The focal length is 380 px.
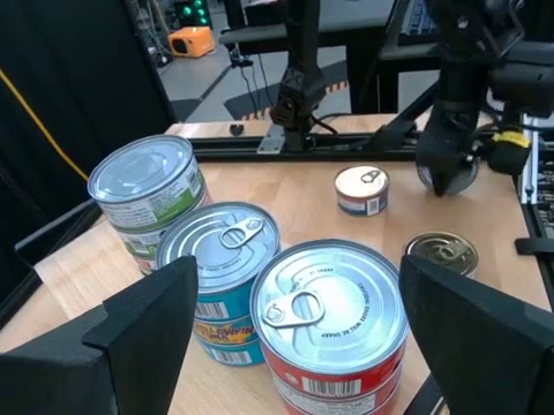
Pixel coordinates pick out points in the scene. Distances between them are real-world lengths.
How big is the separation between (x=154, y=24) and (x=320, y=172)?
460.5 cm

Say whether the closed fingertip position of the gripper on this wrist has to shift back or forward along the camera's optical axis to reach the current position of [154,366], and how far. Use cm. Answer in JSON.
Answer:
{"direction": "back", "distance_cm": 3.4}

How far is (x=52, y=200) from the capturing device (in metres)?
1.920

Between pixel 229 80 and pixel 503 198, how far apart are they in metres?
3.496

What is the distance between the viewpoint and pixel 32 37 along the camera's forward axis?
1.496 m

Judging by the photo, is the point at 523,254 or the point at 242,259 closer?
the point at 242,259

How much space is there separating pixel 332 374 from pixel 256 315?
0.051 m

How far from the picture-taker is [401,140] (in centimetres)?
70.0

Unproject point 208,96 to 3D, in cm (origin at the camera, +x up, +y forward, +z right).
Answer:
(105.1, 351.0, -65.2)

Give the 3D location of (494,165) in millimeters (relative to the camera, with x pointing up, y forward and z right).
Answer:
(52, 475, 270)

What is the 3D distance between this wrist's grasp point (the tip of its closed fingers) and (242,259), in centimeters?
13.7

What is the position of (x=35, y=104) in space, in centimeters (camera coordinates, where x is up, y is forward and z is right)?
(46.2, 161.3, -108.2)

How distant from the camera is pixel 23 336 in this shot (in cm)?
54.3

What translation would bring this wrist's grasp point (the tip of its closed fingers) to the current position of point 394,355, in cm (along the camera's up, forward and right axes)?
(-5.2, 7.3, 5.2)

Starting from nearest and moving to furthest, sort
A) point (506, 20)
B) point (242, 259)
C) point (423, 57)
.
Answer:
point (242, 259), point (506, 20), point (423, 57)

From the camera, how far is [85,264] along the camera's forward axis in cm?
41.1

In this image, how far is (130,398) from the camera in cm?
6.6

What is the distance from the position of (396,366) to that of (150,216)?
0.620ft

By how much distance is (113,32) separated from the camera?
5.502 feet

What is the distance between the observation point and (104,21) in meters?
1.631

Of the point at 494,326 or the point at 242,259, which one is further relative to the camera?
the point at 242,259

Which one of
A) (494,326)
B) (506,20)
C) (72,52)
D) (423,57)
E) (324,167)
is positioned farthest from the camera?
(72,52)

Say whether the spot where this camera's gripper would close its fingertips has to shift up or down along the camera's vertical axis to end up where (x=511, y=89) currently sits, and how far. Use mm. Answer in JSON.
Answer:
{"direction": "up", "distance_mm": 149}

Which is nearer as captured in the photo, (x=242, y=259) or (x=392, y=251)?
(x=242, y=259)

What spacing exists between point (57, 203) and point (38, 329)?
1630 millimetres

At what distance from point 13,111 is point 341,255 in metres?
1.924

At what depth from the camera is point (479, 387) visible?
0.074 metres
